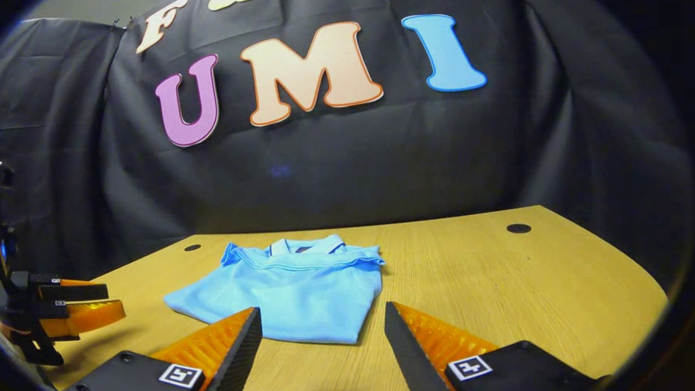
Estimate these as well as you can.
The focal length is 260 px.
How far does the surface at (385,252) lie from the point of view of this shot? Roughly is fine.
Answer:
449 millimetres
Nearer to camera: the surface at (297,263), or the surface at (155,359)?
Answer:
The surface at (155,359)
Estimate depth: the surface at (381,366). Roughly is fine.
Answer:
178 millimetres
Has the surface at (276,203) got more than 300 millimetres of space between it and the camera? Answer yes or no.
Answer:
Yes
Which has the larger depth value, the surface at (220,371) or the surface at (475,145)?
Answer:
The surface at (475,145)
